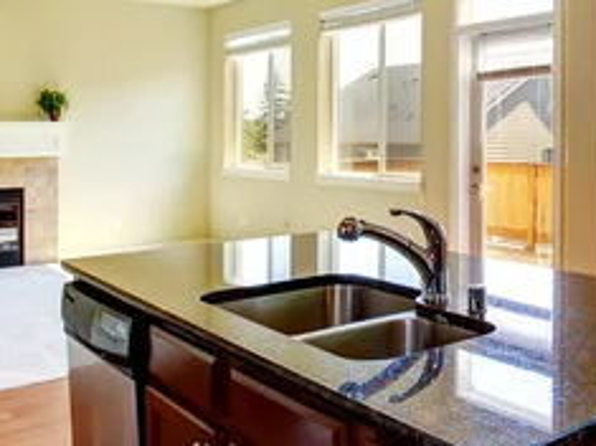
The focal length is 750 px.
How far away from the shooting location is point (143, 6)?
845 centimetres

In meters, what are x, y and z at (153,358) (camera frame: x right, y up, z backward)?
(-0.33, -0.32, -2.03)

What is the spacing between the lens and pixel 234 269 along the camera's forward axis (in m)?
2.33

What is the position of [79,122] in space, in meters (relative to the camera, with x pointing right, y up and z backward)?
(-2.12, 1.06, -8.28)

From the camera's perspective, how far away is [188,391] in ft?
6.07

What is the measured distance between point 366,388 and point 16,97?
7463mm

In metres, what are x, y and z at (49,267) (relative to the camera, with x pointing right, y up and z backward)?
(-2.24, -0.36, -8.00)

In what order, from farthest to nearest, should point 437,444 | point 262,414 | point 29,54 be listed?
point 29,54
point 262,414
point 437,444

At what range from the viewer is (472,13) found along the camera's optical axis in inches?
199

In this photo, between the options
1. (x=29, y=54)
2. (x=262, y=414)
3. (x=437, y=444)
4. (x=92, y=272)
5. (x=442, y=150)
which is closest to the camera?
(x=437, y=444)

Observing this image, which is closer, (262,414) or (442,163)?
(262,414)

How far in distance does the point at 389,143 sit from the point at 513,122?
1.35 metres

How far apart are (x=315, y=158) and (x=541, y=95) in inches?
107

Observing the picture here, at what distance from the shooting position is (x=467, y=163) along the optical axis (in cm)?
524

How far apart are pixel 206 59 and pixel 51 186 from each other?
2087 millimetres

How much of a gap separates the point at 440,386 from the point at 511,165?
13.6 feet

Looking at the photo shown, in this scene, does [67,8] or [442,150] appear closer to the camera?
[442,150]

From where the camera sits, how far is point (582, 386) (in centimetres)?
119

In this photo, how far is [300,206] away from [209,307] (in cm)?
538

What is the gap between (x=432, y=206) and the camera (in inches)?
218

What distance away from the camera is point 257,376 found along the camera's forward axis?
1.56 metres

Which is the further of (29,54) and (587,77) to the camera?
(29,54)

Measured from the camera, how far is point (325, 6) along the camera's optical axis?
6.67m
